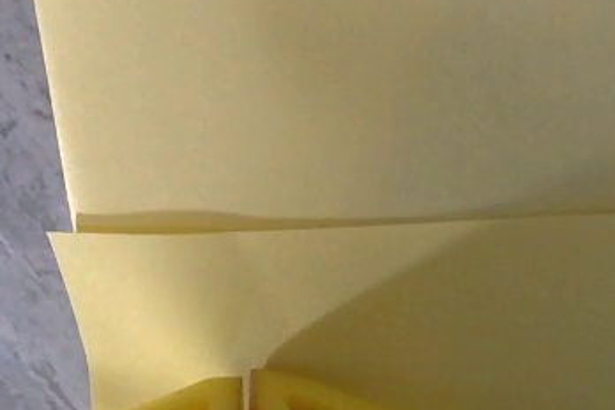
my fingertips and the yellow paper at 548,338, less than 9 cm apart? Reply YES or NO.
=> YES
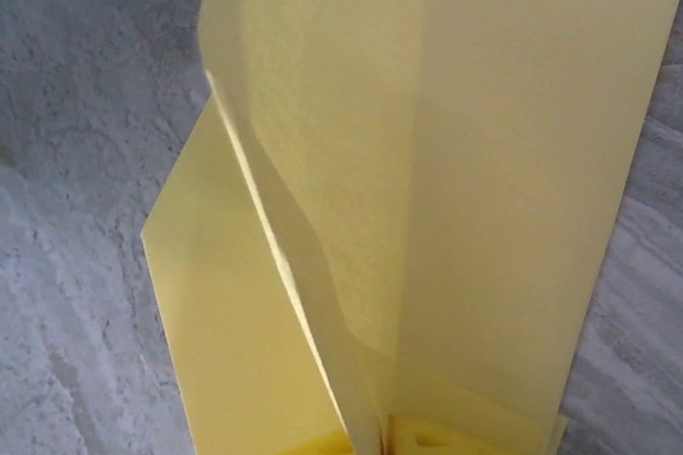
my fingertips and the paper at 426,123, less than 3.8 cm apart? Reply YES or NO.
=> NO
